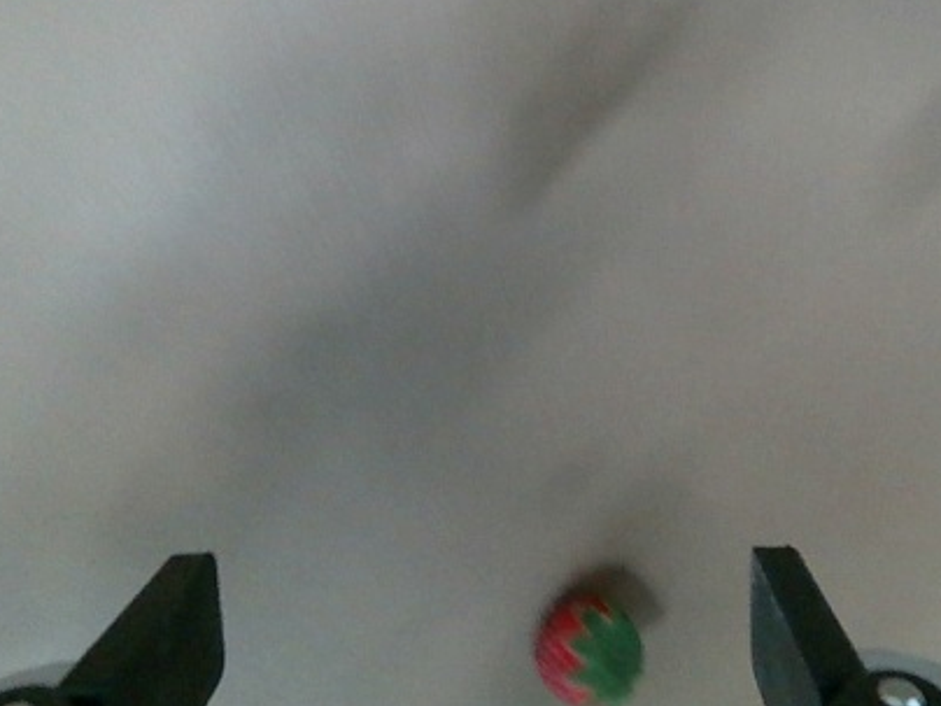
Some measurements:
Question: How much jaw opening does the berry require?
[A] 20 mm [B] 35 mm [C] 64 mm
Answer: [B]

